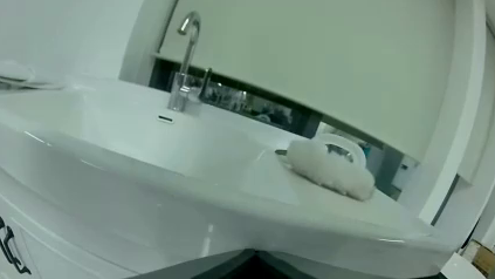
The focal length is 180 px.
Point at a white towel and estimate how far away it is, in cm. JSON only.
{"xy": [327, 167], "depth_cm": 28.3}
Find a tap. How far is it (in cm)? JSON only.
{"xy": [185, 59], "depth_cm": 43.4}
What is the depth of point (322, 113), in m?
0.752
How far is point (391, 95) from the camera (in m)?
0.725
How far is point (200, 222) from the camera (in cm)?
10.7
